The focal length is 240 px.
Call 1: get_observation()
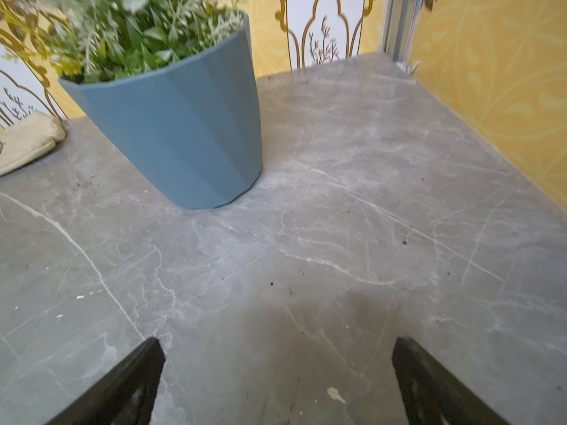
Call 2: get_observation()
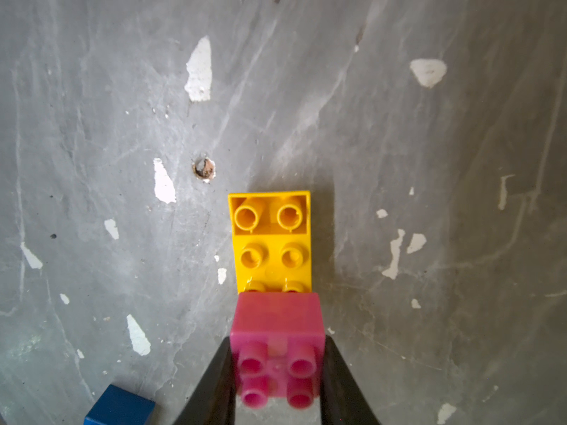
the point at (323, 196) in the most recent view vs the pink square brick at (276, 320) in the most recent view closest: The pink square brick at (276, 320) in the most recent view.
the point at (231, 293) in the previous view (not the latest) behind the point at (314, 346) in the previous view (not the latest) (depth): 1.1 in.
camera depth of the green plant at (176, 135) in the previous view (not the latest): 6.3 in.
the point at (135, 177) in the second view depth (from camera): 4.4 in.
